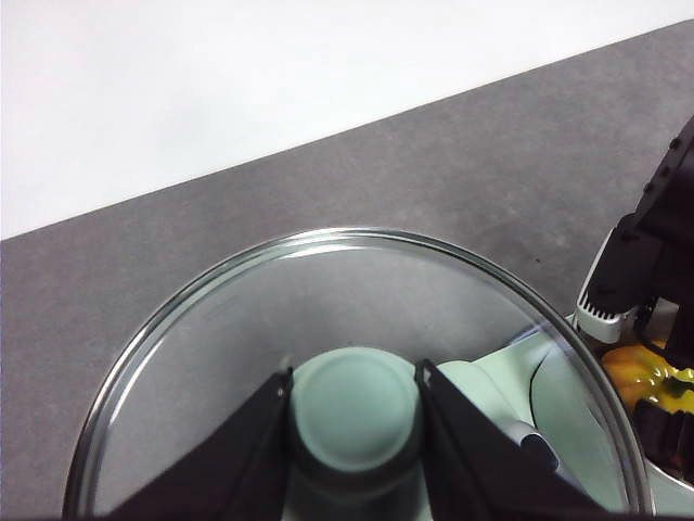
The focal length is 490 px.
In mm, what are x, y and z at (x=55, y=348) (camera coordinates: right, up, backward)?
(-285, -84, -472)

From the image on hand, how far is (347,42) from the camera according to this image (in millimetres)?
566

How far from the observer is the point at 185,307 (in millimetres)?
155

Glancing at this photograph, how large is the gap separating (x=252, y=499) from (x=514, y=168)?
23.46 inches

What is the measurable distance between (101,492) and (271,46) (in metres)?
0.490

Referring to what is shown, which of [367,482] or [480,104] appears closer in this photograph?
[367,482]

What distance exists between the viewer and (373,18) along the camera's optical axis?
56.0 cm

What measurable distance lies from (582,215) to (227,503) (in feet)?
1.897

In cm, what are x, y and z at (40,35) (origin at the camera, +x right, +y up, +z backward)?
(-26.8, 19.2, -41.9)

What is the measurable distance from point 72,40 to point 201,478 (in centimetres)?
48.1

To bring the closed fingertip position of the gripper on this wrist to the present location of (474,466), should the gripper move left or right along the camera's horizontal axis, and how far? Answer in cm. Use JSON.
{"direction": "right", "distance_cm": 1.8}

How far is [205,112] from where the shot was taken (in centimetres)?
54.9

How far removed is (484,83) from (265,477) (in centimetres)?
73.1

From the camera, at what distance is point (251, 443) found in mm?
85

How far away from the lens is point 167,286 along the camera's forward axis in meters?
0.514

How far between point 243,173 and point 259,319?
0.488 metres

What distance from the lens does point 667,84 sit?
72.3 centimetres

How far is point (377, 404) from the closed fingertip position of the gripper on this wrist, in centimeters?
2.0

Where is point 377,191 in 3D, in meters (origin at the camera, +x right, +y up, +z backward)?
(0.028, 0.084, -0.598)

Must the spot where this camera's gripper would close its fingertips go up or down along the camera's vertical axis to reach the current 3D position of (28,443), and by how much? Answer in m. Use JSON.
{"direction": "down", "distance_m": 0.125}

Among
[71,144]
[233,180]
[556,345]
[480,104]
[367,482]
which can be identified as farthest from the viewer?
[480,104]

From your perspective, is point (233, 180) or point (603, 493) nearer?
point (603, 493)

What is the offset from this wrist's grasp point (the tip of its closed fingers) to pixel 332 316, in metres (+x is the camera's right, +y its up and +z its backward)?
(-0.009, 0.011, -0.045)

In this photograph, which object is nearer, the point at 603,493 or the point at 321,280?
the point at 603,493

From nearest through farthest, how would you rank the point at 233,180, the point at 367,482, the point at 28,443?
the point at 367,482 < the point at 28,443 < the point at 233,180

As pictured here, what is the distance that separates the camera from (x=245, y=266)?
0.163 m

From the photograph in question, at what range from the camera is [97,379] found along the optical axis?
453mm
